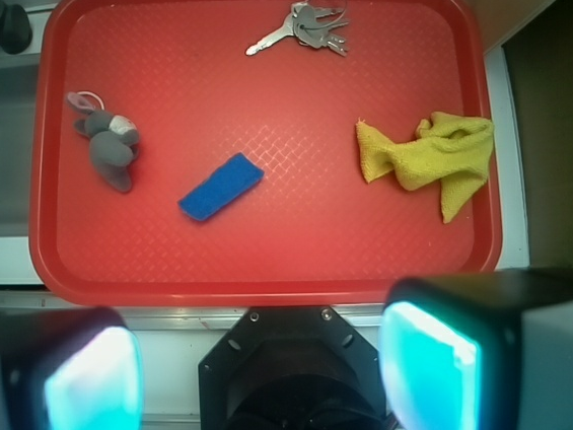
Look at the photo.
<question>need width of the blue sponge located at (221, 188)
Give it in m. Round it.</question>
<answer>0.03 m</answer>
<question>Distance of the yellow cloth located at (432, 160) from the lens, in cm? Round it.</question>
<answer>29 cm</answer>
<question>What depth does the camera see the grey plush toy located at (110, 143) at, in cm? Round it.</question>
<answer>27 cm</answer>
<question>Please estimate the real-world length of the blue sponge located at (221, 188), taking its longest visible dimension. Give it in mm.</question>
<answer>71 mm</answer>
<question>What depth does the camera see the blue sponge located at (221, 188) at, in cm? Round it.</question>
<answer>29 cm</answer>
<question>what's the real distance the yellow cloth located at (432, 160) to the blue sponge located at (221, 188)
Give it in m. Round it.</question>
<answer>0.18 m</answer>
